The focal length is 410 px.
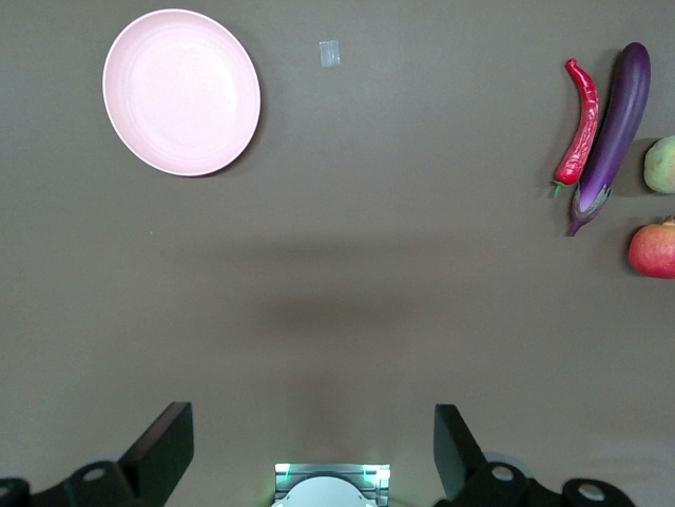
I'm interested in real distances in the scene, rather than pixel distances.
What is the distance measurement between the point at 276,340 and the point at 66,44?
0.49 m

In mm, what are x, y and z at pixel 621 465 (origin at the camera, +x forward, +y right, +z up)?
(700, 485, -357)

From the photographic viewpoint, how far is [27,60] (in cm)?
52.9

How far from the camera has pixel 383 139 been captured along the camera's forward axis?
0.56 meters

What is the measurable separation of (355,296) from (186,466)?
0.48 metres

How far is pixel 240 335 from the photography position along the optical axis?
633mm

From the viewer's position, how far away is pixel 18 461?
0.69 meters

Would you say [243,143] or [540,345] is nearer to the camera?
[243,143]

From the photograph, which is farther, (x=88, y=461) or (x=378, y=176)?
(x=88, y=461)

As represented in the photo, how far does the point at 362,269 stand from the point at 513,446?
407 millimetres

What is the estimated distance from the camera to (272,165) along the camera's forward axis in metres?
0.56

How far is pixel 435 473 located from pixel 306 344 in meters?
0.33

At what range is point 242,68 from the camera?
52.1 cm

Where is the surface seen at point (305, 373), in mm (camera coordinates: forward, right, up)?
(651, -56, -183)

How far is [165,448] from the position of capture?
0.416 feet

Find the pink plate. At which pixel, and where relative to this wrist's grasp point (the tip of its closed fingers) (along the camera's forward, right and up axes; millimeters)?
[181,92], offset (369, -198, 280)

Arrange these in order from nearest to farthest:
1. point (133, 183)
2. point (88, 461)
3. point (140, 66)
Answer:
1. point (140, 66)
2. point (133, 183)
3. point (88, 461)

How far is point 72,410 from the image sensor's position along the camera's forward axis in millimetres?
669
